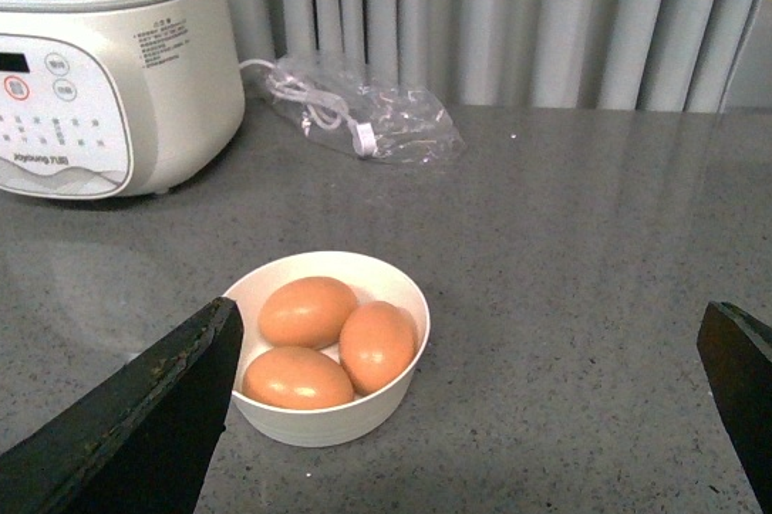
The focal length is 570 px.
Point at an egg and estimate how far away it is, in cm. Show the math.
Position in the image: (304, 314)
Edge pixels: (262, 308), (349, 314)
Span in pixels = √((349 - 262)² + (314 - 308)²) = 87 px
Actual span ≈ 5.0 cm
Depth = focal length · actual span / span in pixels = 570 · 5.0 / 87 = 32.8 cm
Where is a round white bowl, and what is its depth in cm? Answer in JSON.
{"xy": [374, 279], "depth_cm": 35.1}
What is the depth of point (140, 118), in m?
0.428
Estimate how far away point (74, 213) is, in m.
0.474
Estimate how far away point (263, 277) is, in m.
0.342
